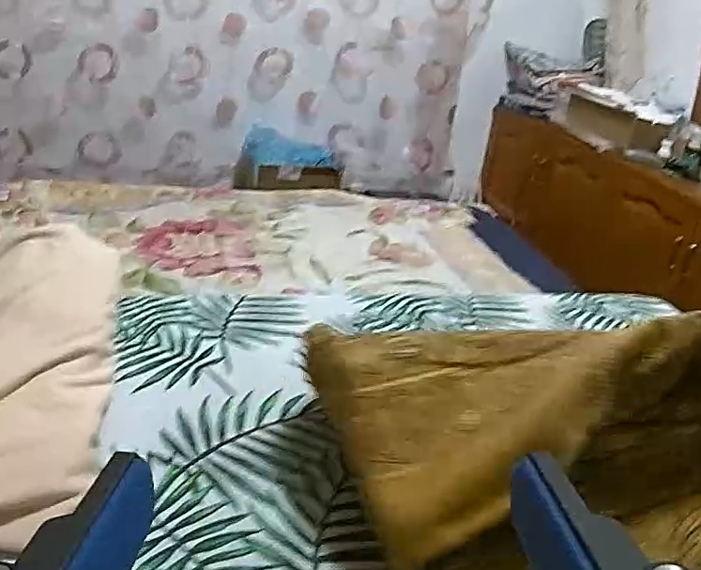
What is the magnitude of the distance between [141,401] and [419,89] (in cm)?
209.6

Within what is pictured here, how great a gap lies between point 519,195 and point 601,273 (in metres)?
0.55

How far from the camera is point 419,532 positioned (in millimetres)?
199

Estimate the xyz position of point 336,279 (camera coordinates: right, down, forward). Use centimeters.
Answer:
(-2.7, -1.1, 111.0)

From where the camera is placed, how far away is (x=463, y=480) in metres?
0.20

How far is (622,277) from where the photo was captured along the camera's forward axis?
1732 mm

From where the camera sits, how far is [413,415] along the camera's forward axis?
226 millimetres

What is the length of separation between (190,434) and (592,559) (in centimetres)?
24.4

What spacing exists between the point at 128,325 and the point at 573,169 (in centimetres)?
187.8

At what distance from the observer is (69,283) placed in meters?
0.33

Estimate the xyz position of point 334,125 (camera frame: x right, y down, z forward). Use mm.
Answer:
(-58, -607, 2163)

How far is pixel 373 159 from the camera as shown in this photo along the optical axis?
2.26 meters

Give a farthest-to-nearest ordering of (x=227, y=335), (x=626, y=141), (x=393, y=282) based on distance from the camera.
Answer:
1. (x=626, y=141)
2. (x=393, y=282)
3. (x=227, y=335)

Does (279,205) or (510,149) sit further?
(510,149)

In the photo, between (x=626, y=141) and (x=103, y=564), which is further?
(x=626, y=141)

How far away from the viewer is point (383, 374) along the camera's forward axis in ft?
0.79

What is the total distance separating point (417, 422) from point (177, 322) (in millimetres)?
214

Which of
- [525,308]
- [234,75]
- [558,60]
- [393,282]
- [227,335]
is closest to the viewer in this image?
[227,335]

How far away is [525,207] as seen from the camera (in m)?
2.19

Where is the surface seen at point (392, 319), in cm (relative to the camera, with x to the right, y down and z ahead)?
(3.1, 2.6, 43.1)

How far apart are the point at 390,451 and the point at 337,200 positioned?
4.409ft

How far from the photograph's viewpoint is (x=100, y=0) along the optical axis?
1.68m
